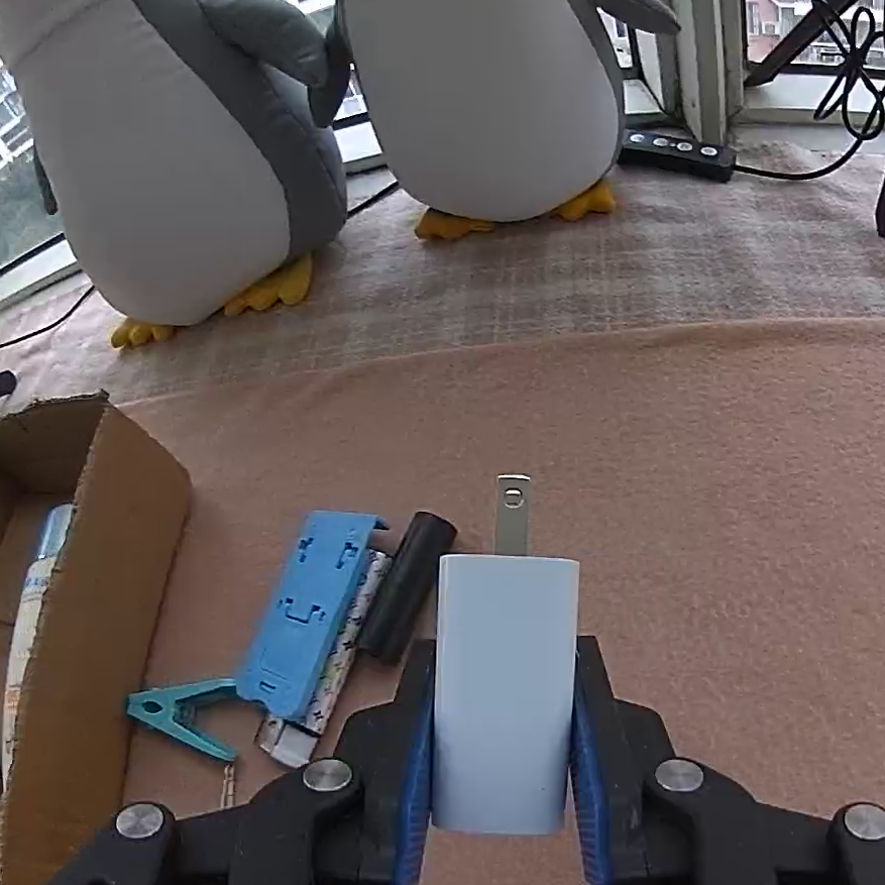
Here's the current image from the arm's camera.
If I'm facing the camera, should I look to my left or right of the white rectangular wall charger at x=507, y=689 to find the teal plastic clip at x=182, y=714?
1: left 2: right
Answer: 2: right
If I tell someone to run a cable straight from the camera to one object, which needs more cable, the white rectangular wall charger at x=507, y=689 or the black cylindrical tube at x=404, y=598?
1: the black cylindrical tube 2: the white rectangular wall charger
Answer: 1: the black cylindrical tube
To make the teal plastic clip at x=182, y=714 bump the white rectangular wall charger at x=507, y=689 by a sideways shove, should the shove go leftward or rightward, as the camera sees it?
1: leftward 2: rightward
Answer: 2: rightward
